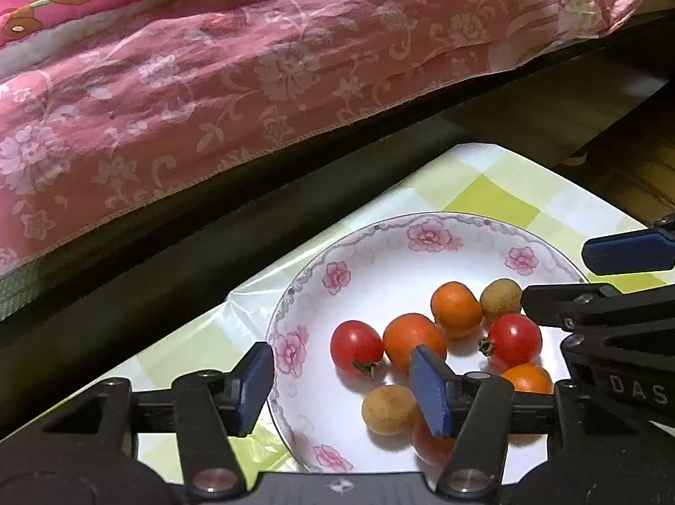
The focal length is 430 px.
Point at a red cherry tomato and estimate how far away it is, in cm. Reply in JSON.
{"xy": [358, 351], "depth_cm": 21.0}
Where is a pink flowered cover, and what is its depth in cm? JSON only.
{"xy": [194, 84], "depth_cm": 22.2}
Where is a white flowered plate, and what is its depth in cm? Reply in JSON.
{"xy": [383, 270], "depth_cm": 25.9}
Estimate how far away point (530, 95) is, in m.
0.376
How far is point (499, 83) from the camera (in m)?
0.346
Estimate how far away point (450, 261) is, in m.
0.258
